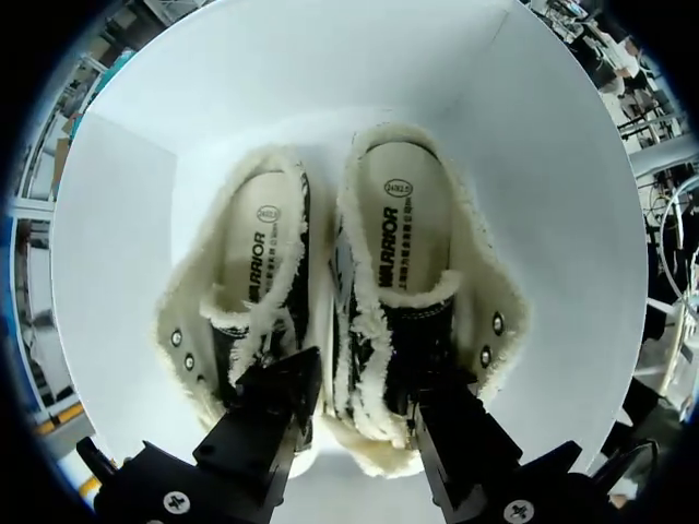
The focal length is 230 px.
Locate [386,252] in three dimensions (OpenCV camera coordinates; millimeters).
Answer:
(19, -10, 142)

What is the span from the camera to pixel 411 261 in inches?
5.53

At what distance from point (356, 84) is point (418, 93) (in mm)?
54

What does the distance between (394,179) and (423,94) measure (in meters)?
0.099

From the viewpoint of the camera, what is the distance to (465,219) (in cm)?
10.7

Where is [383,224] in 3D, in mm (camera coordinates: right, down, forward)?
(17, -27, 141)

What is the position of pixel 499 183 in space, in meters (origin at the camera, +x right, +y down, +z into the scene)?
(0.130, -0.076, 0.169)

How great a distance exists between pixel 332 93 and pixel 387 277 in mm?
152

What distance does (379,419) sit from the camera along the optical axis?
9.2 cm

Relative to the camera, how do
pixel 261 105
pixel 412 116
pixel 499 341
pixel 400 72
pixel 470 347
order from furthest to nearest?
pixel 412 116
pixel 261 105
pixel 400 72
pixel 470 347
pixel 499 341

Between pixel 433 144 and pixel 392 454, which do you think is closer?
pixel 392 454

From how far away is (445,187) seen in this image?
0.131m

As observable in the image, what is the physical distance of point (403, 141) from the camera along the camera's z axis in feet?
0.438

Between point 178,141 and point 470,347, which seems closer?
point 470,347

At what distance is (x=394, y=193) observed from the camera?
0.138 metres

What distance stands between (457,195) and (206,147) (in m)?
0.223

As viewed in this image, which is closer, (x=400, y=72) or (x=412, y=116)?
(x=400, y=72)

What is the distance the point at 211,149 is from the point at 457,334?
250 millimetres

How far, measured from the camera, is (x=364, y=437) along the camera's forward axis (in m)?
0.104

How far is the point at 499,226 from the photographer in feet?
0.559

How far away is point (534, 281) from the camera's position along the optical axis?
0.170 meters

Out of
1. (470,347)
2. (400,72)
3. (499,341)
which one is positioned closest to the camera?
(499,341)

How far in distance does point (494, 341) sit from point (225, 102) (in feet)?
0.768
